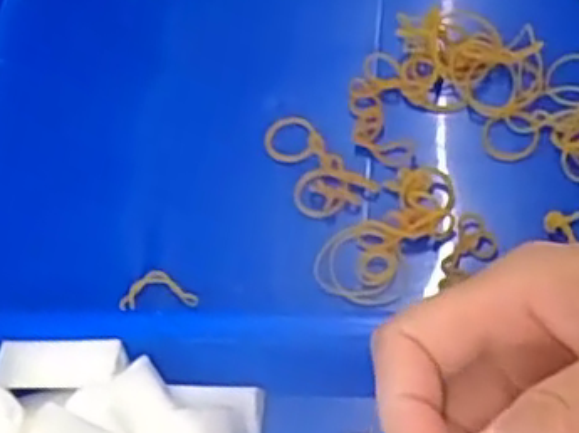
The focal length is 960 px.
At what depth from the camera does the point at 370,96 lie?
0.408 m

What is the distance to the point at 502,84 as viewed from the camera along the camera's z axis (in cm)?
40.3

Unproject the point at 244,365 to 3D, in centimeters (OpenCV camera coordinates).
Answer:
(-1.6, 5.2, 33.8)

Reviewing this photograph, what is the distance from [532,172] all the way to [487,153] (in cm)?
2.0

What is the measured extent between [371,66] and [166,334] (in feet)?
0.500

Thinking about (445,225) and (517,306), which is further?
(445,225)

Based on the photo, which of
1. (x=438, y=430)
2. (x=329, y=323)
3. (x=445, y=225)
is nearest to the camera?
(x=438, y=430)

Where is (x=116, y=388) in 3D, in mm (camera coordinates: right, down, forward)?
(-58, 57, 321)

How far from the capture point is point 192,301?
1.218 feet

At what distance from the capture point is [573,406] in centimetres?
22.0

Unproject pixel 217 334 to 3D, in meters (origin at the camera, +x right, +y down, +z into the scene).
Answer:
(-0.025, 0.041, 0.331)

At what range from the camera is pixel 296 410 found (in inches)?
13.51

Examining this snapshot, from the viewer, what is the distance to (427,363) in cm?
25.2

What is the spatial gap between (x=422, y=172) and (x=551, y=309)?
0.140 m

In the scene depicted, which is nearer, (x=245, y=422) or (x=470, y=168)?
(x=245, y=422)

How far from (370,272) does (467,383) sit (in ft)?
0.337

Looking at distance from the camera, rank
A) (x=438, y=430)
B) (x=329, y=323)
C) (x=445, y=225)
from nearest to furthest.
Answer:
(x=438, y=430)
(x=329, y=323)
(x=445, y=225)

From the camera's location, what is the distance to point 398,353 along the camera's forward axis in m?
0.254

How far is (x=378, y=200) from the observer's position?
1.258 feet

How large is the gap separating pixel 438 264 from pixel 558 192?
5.5 cm

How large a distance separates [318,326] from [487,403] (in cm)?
7.9

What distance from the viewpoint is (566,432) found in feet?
0.719

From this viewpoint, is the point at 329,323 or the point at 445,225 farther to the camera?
the point at 445,225
